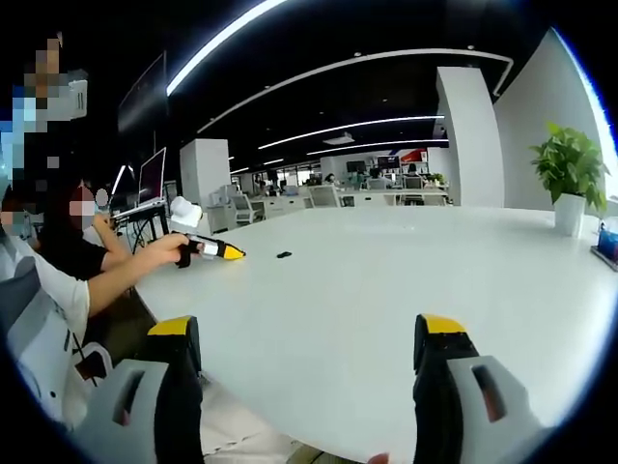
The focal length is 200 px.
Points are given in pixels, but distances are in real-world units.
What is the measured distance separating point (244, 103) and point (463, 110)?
142.22 inches

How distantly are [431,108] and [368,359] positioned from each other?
5146 millimetres

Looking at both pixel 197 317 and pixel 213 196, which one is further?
pixel 213 196

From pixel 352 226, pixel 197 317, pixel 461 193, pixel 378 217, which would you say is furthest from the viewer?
pixel 461 193

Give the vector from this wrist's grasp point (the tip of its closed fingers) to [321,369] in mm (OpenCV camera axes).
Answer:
(-1, 66, 16)

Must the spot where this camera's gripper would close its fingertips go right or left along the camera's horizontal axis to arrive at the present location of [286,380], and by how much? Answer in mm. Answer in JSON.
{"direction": "left", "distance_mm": 30}

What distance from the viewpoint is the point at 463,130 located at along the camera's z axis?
1939mm

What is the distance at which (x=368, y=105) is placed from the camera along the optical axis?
3692 millimetres

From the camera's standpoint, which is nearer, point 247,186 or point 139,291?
point 139,291

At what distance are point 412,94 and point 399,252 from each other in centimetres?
418.9

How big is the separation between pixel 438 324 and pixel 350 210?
99.5 cm

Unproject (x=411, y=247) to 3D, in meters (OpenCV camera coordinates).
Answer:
(0.226, 0.041, 0.402)

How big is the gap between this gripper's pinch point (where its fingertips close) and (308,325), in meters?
0.098

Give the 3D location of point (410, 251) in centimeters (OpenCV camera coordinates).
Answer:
(21.4, 4.8, 38.5)

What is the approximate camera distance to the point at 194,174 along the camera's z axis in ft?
12.752

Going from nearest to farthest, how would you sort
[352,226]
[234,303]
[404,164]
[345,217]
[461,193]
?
[234,303] < [352,226] < [345,217] < [461,193] < [404,164]

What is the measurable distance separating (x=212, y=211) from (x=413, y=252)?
435.2cm

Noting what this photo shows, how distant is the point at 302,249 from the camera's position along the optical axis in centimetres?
48.1

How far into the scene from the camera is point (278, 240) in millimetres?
602

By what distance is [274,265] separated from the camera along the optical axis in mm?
404

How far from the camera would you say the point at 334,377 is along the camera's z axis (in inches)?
5.25

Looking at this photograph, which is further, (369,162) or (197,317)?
(369,162)

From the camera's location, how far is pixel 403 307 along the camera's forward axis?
0.212 metres

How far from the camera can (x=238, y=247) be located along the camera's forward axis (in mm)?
558

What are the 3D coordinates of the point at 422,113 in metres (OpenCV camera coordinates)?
(2.731, -2.778, 3.715)

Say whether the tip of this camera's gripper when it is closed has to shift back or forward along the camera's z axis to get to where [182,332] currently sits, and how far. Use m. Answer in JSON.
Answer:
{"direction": "back", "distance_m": 0.050}

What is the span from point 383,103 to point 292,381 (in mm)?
4716
